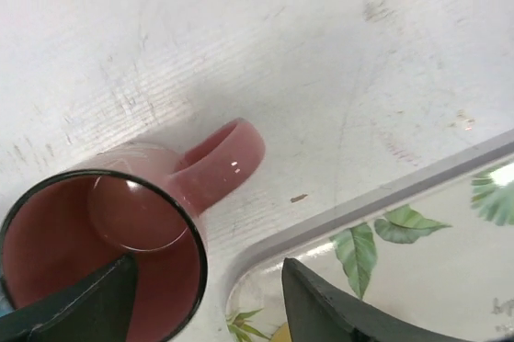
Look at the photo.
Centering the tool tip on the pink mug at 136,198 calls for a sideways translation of 5.4 cm left.
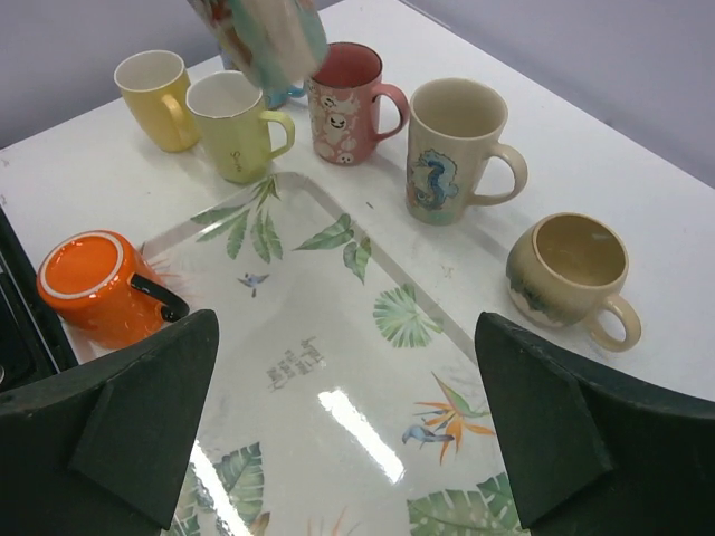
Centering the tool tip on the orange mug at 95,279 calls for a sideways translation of 22.0 cm left.
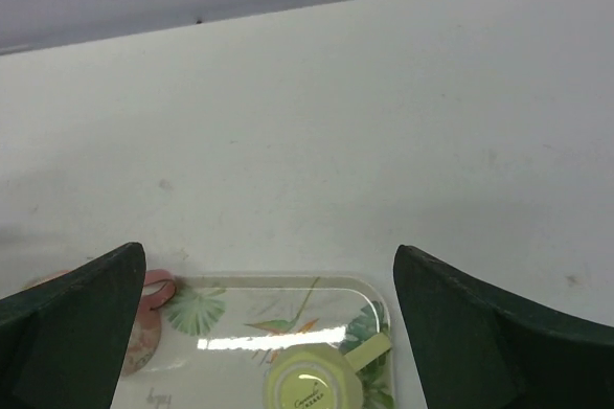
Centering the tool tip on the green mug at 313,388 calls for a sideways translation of 2.8 cm right.
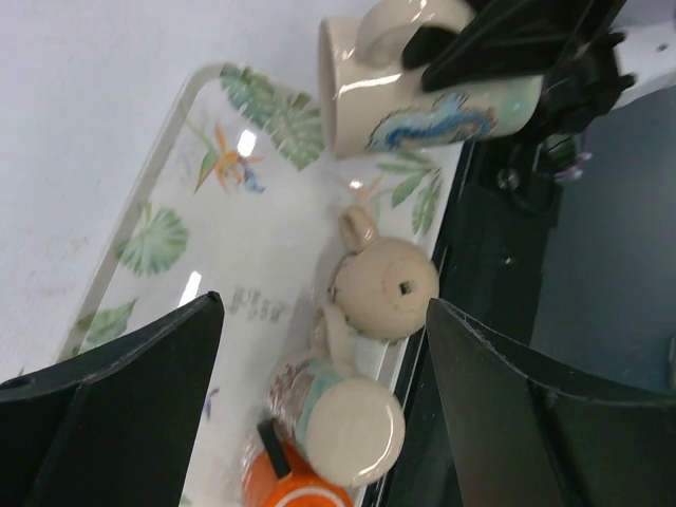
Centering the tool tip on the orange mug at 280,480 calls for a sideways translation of 3.9 cm left.
